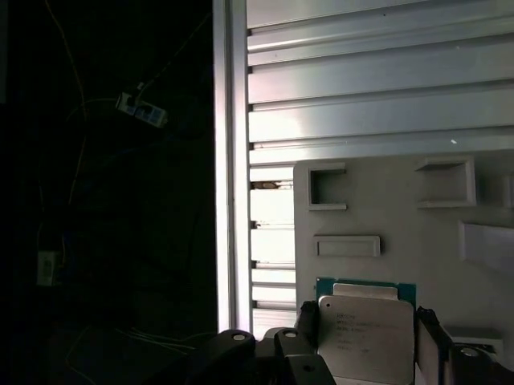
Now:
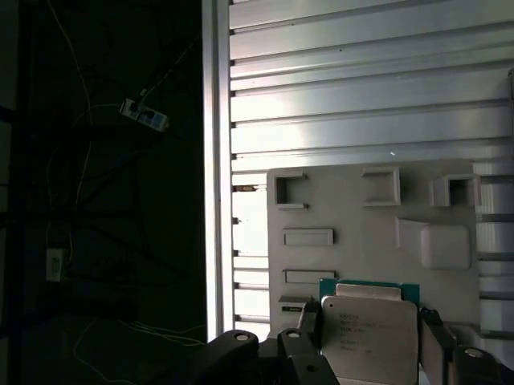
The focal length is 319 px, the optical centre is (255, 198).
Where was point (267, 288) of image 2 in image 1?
[293, 307]
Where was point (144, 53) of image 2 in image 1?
[142, 44]
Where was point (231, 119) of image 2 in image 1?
[249, 101]
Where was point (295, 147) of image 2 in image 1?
[329, 134]
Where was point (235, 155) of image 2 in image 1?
[253, 144]
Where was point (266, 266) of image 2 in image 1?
[292, 281]
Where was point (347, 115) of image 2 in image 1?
[394, 94]
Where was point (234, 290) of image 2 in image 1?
[253, 310]
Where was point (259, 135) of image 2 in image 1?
[284, 120]
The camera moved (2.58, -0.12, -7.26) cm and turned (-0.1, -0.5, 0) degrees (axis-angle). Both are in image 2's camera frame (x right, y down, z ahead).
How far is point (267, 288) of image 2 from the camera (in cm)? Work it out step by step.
In image 1: (293, 307)
Lens distortion: small
Without the rotation = (293, 307) rotated by (0.1, 0.5, 0) degrees = (296, 306)
Shift in x = 296 − 267 = 29 px
Pixels from centre = 296 − 255 = 41 px
Depth = (focal length × move right − pixels from centre × move ahead) ÷ shift = (319 × 2.58 − 41 × (-7.26)) ÷ 29 = (823.02 − (-297.66)) ÷ 29 = 1120.68 ÷ 29 = 38.6 cm
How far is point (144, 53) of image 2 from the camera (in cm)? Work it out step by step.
In image 1: (142, 44)
Lens distortion: small
Without the rotation = (142, 44) rotated by (0.1, 0.5, 0) degrees = (145, 44)
Shift in y = 44 − 53 = -9 px, too small to triangulate
Estimated depth ≈ 134.0 cm
